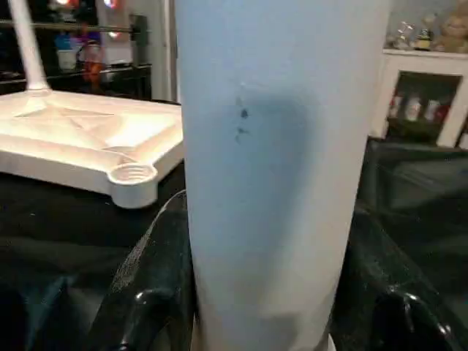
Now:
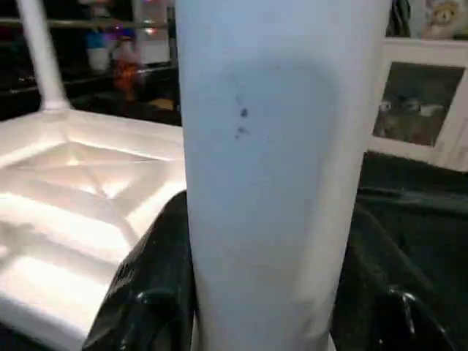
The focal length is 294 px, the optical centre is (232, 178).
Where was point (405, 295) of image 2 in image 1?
on the gripper
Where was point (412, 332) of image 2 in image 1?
on the gripper
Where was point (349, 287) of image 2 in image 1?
on the gripper
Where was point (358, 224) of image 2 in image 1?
on the gripper
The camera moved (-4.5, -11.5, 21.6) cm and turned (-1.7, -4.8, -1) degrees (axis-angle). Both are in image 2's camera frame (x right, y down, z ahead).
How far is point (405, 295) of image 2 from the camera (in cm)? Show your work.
Same point in image 1: it moves with the camera, so can't triangulate
Depth ≈ 5.4 cm
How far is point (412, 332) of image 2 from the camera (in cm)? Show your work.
Same point in image 1: it moves with the camera, so can't triangulate
Depth ≈ 5.3 cm
